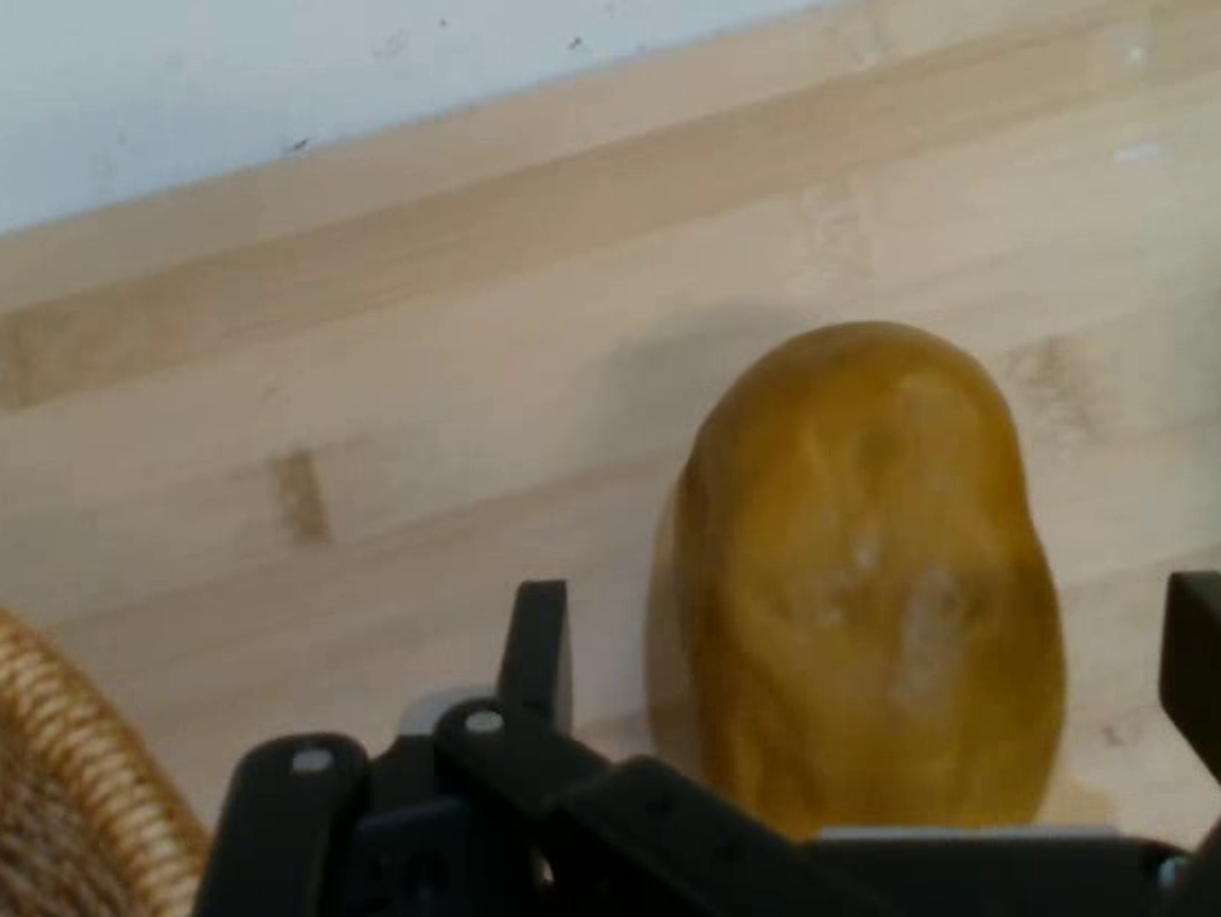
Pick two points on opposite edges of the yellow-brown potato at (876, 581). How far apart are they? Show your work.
True size ≈ 5.9 cm
Edge pixels: (679, 611), (1043, 557)
Size in the image = √((1043 - 679)² + (611 - 557)²) = 368 px
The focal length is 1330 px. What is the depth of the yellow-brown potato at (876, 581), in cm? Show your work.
Distance = focal length · true size / size in the image = 1330 · 5.9 / 368 = 21.3 cm
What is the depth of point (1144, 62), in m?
0.298
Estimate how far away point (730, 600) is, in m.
0.206
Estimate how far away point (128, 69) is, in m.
0.342
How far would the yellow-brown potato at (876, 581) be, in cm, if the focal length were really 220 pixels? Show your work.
Distance = focal length · true size / size in the image = 220 · 5.9 / 368 = 3.5 cm
